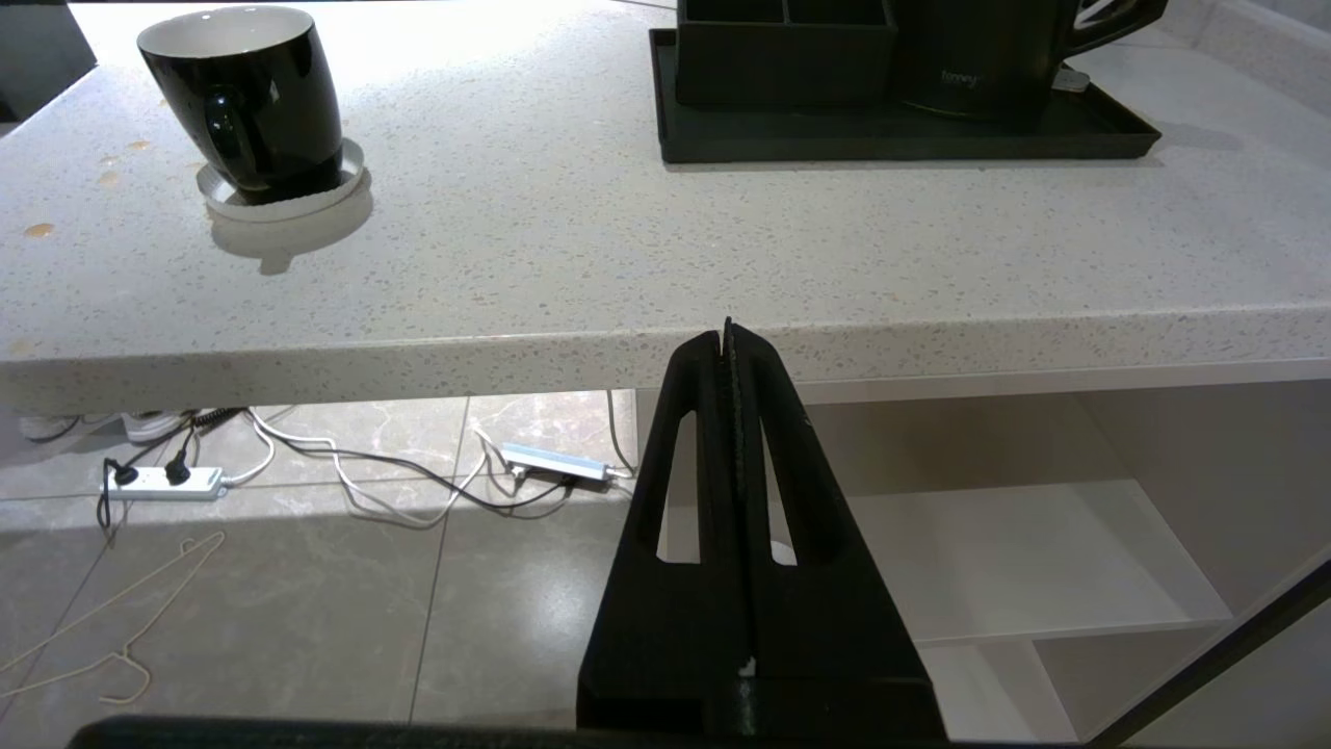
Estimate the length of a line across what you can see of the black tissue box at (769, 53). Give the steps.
True span ≈ 15.8 cm
Endpoints: (678, 53), (891, 53)
Apparent span = 891 − 678 = 213 px
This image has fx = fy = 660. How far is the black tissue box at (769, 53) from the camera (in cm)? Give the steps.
Depth = focal length × true span ÷ apparent span = 660 × 15.8 ÷ 213 = 49.0 cm
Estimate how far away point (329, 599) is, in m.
1.101
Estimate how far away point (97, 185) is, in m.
0.436
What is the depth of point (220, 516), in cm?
120.6
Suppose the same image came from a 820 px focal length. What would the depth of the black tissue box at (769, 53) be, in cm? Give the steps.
Depth = focal length × true span ÷ apparent span = 820 × 15.8 ÷ 213 = 60.8 cm
